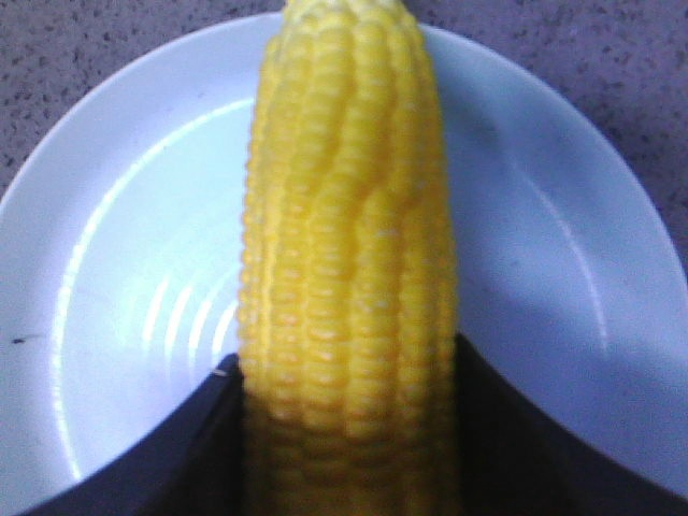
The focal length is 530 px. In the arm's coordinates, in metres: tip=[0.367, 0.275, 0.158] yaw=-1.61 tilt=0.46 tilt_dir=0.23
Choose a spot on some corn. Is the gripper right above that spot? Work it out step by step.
Corn: at (347, 309)
Where the gripper would land: (354, 390)
Gap right in the picture ≈ 0.001 m
Gap up in the picture ≈ 0.018 m
Picture right, in the arm's axes = (cos(yaw), sin(yaw)) = (cos(-1.61), sin(-1.61)) = (-0.039, -0.999)
Picture up, in the arm's axes = (-sin(yaw), cos(yaw)) = (0.999, -0.039)
Move = gap right × picture right + gap up × picture up = 0.001 × (-0.039, -0.999) + 0.018 × (0.999, -0.039) = (0.018, -0.002) m
New position = tip + move = (0.367, 0.275) + (0.018, -0.002) = (0.385, 0.273) m
Distance to move = √(0.018² + (-0.002)²) = 0.018 m
Lined up (within 0.02 m)? 0.018 < 0.02, so yes
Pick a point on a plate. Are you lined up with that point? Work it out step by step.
Plate: at (120, 242)
Where the gripper would land: (354, 390)
Gap right in the picture ≈ -0.071 m
Gap up in the picture ≈ 0.037 m
Picture right, in the arm's axes = (cos(yaw), sin(yaw)) = (cos(-1.61), sin(-1.61)) = (-0.039, -0.999)
Picture up, in the arm's axes = (-sin(yaw), cos(yaw)) = (0.999, -0.039)
Move = gap right × picture right + gap up × picture up = -0.071 × (-0.039, -0.999) + 0.037 × (0.999, -0.039) = (0.040, 0.069) m
New position = tip + move = (0.367, 0.275) + (0.040, 0.069) = (0.407, 0.344) m
Distance to move = √(0.040² + 0.069²) = 0.080 m
Lined up (within 0.02 m)? 0.080 ≥ 0.02, so no
